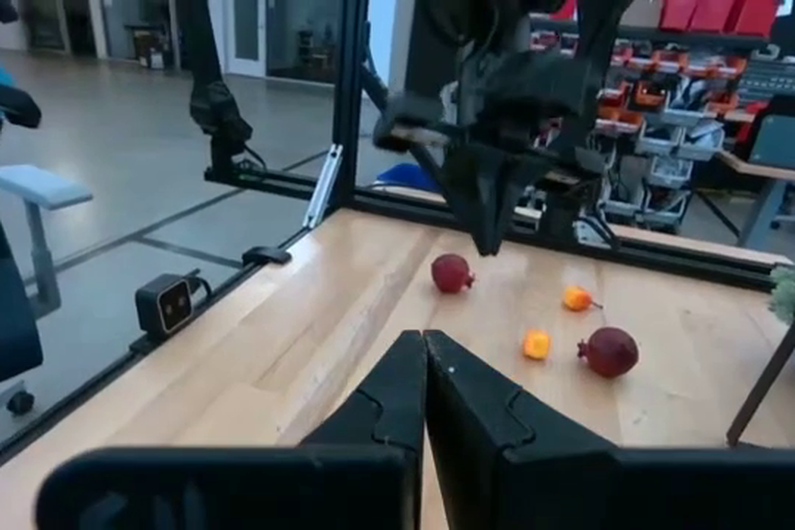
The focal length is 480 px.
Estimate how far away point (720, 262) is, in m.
0.728
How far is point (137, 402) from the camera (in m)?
0.390
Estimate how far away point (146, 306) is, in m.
0.446
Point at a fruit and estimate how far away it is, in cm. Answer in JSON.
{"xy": [608, 351], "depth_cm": 46.0}
